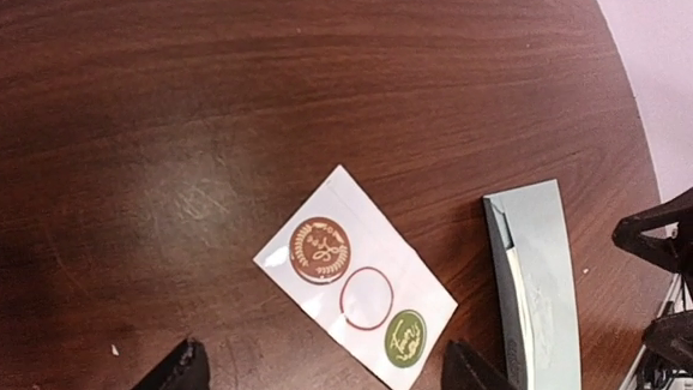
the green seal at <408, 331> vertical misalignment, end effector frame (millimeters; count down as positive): +86
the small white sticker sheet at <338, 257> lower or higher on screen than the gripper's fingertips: higher
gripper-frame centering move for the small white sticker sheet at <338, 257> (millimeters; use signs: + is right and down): (+7, +40)
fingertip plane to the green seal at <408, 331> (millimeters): 82
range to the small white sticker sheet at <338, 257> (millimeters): 194
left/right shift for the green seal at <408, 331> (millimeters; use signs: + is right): +46
